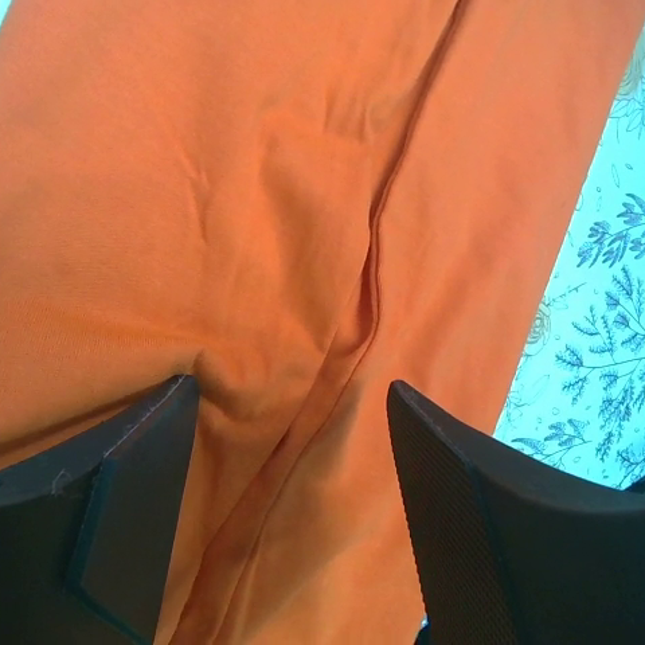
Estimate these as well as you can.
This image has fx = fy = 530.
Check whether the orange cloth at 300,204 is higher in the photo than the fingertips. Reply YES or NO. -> YES.
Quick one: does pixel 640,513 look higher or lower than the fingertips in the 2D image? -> Lower.
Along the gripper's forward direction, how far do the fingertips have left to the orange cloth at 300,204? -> About 5.2 centimetres.
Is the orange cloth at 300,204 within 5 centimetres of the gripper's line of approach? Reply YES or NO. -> YES.
